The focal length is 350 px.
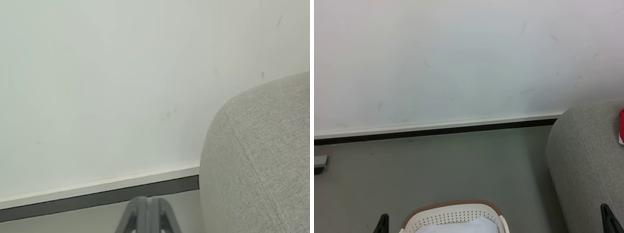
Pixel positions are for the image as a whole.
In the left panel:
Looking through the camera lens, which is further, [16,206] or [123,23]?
[16,206]

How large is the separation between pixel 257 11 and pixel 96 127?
0.38 meters

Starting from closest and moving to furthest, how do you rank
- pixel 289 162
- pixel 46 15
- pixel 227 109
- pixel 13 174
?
pixel 289 162
pixel 227 109
pixel 46 15
pixel 13 174

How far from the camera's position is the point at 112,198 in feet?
2.66

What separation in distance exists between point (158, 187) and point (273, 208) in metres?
0.53

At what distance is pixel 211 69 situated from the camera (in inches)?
27.54

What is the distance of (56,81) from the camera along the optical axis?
694 mm

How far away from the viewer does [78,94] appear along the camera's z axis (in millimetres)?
707

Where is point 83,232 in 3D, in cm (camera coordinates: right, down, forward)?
(-16.5, 26.1, 75.4)

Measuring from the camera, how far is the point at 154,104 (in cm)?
72.5

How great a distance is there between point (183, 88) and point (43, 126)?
0.979ft

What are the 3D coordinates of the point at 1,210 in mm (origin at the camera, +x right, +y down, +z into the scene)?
(-376, 225, 808)

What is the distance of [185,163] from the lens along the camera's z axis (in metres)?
0.79

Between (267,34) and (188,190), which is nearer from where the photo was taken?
(267,34)

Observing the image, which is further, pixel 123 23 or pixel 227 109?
pixel 123 23

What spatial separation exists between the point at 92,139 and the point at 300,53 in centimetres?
44.7

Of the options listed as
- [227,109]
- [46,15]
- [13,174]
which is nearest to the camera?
[227,109]

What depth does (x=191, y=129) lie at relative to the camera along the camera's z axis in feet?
2.46

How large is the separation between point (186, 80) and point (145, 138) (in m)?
0.15

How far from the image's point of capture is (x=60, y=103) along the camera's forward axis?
71.3 centimetres

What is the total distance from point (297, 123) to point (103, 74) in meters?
0.43

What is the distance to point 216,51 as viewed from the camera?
68.6cm

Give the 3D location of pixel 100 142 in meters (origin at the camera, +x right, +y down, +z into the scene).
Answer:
(-0.120, 0.056, 0.754)
